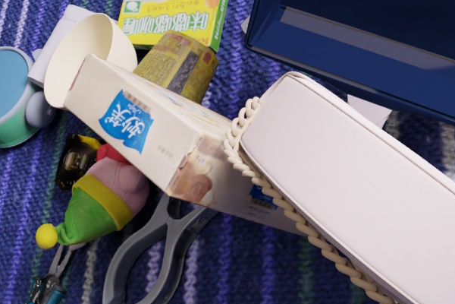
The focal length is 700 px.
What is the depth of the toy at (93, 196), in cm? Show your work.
Edge pixels: (113, 147), (42, 248)
Actual size ~ 12.8 cm
Size in the image = sqrt((113 - 42)**2 + (248 - 147)**2) = 123 px
Distance from the camera = focal length * actual size / size in the image = 700 * 12.8 / 123 = 72.8 cm
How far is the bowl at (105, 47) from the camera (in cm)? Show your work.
Edge pixels: (43, 87), (131, 41)
Actual size ~ 11.3 cm
Size in the image = sqrt((131 - 43)**2 + (87 - 41)**2) = 99 px
Distance from the camera = focal length * actual size / size in the image = 700 * 11.3 / 99 = 79.9 cm
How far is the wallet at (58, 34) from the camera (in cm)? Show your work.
Edge pixels: (82, 7), (30, 81)
Actual size ~ 11.2 cm
Size in the image = sqrt((82 - 30)**2 + (81 - 7)**2) = 90 px
Distance from the camera = focal length * actual size / size in the image = 700 * 11.2 / 90 = 87.1 cm
